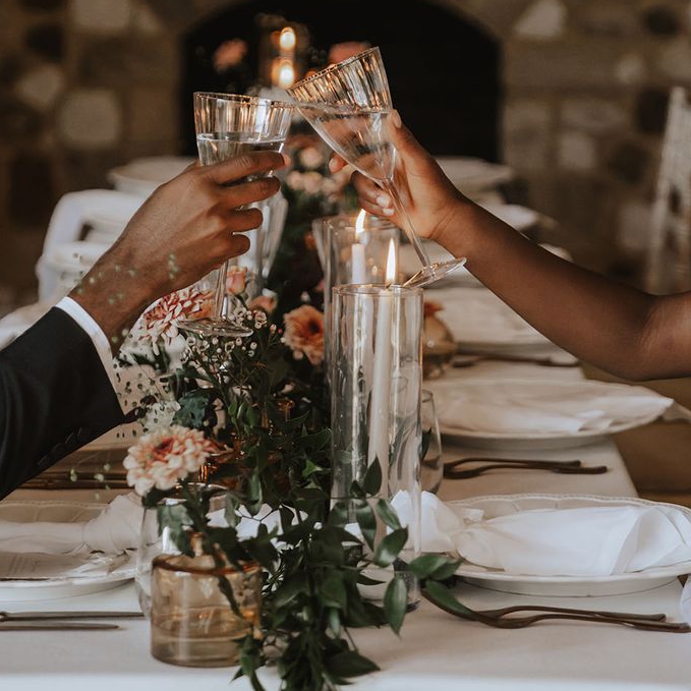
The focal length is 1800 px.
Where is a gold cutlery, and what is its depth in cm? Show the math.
Pixel: (515, 464)
Opposite edges: (444, 466), (607, 468)
Size in pixels = √((607 - 444)² + (468 - 466)²) = 163 px
Actual size ≈ 18.3 cm
Depth = focal length · actual size / size in pixels = 1800 · 18.3 / 163 = 202.1 cm
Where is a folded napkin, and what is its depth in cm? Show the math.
Pixel: (543, 407)
Opposite edges: (436, 405), (672, 403)
Size in pixels = √((672 - 436)² + (405 - 403)²) = 236 px
Actual size ≈ 28.8 cm
Depth = focal length · actual size / size in pixels = 1800 · 28.8 / 236 = 219.7 cm
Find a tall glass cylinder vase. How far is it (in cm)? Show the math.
Pixel: (380, 404)
Opposite edges: (367, 285), (410, 602)
Size in pixels = √((410 - 367)² + (602 - 285)²) = 320 px
Actual size ≈ 28.9 cm
Depth = focal length · actual size / size in pixels = 1800 · 28.9 / 320 = 162.6 cm
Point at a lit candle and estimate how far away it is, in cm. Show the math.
Pixel: (383, 380)
Opposite edges: (379, 536), (391, 241)
Size in pixels = √((391 - 379)² + (536 - 241)²) = 295 px
Actual size ≈ 26.6 cm
Depth = focal length · actual size / size in pixels = 1800 · 26.6 / 295 = 162.3 cm
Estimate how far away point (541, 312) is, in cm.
197.9
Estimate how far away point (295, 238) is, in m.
2.742
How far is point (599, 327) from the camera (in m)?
2.011
